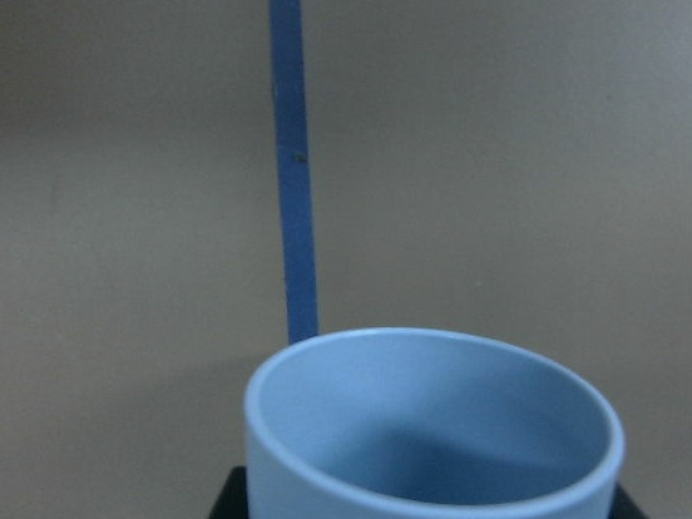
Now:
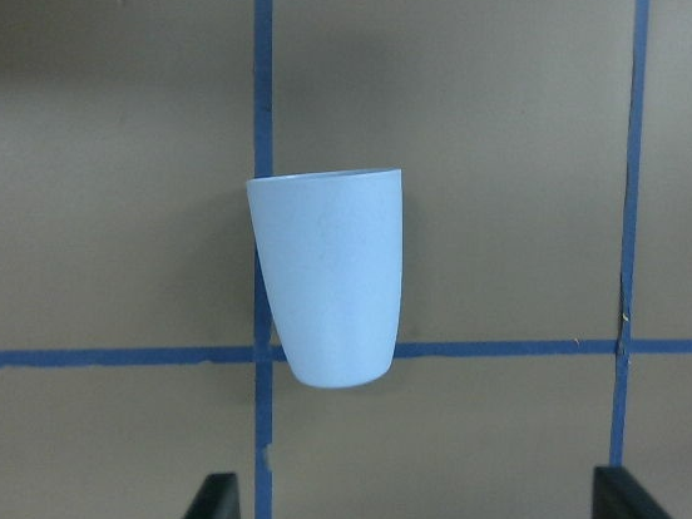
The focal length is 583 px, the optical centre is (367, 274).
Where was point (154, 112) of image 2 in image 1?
[107, 181]
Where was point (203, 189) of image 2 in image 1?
[198, 305]
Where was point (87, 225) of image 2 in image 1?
[8, 379]
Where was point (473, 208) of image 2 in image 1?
[662, 299]
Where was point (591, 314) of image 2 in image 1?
out of view
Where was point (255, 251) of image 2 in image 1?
hidden
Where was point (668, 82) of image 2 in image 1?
out of view
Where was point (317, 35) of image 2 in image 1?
[380, 22]
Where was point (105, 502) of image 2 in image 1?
out of view
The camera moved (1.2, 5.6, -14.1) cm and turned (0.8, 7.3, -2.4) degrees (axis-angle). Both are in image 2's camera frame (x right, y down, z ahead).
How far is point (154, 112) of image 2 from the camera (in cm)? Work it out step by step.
Match in image 1: (107, 181)
Lens distortion: small
Without the rotation = (107, 181) rotated by (-0.8, -7.3, 2.4) degrees = (17, 170)
Parallax in x = 17 − 154 = -137 px
Pixels from centre = 17 − 367 = -350 px
Depth = (focal length × move right − pixels from centre × move ahead) / parallax = (583 × 1.2 − (-350) × (-14.1)) / (-137) = (699.6 − 4935) / (-137) = -4235.4 / (-137) = 30.9 cm
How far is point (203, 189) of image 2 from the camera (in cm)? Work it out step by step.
Match in image 1: (198, 305)
Lens distortion: small
Without the rotation = (198, 305) rotated by (-0.8, -7.3, 2.4) degrees = (112, 306)
Parallax in y = 306 − 189 = 117 px
Pixels from centre = 306 − 274 = 32 px
Depth = (focal length × move down − pixels from centre × move ahead) / parallax = (583 × 5.6 − 32 × (-14.1)) / 117 = (3264.8 − (-451.2)) / 117 = 3716 / 117 = 31.8 cm
